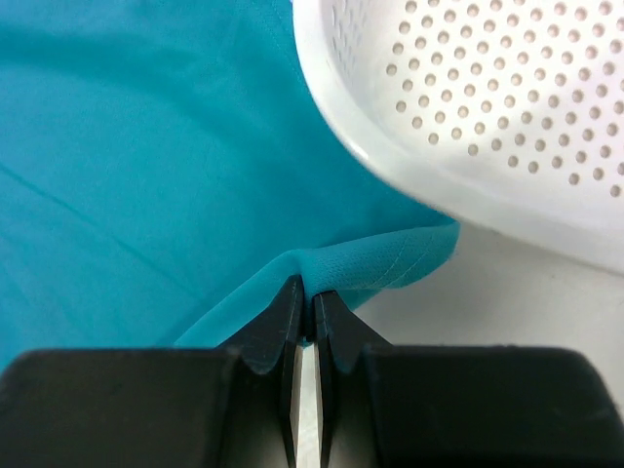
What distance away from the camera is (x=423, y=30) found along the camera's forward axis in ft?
0.670

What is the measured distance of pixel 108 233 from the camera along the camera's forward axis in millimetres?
222

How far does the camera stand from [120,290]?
221mm

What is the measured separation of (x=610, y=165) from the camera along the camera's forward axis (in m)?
0.193

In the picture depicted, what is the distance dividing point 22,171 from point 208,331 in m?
0.151

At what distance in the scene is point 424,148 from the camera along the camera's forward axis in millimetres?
204

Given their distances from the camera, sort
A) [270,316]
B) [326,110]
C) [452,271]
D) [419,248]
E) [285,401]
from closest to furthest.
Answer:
[285,401], [270,316], [326,110], [419,248], [452,271]

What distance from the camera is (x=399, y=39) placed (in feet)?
0.675

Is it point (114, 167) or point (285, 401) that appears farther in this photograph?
point (114, 167)

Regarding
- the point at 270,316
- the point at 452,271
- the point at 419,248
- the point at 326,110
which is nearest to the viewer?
the point at 270,316

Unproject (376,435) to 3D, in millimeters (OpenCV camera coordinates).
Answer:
(5, 16, 30)

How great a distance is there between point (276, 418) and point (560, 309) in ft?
0.624

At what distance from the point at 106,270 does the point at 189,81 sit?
0.119m

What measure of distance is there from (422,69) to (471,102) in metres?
0.031

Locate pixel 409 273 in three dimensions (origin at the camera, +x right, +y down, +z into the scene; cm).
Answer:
(4.4, 1.8, 16.9)

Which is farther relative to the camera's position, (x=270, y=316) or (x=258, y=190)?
(x=258, y=190)

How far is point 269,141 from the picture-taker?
212 millimetres

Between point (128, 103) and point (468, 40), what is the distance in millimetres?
193

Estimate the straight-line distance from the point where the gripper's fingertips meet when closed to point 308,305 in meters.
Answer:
0.024

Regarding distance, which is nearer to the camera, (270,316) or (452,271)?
(270,316)

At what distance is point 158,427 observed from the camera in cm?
2.9

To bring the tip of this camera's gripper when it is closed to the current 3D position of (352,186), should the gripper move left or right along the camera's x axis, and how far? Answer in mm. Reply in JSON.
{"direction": "right", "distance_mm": 26}

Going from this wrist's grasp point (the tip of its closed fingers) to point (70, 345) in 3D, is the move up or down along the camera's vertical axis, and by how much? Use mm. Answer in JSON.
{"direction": "down", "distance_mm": 48}

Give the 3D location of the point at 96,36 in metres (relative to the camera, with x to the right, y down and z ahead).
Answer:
(-0.126, -0.116, 0.224)

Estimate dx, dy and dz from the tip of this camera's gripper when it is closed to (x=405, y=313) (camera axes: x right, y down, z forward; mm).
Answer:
(54, 24, 56)

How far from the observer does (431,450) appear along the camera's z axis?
2.8cm

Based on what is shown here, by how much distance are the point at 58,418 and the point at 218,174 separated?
195 mm
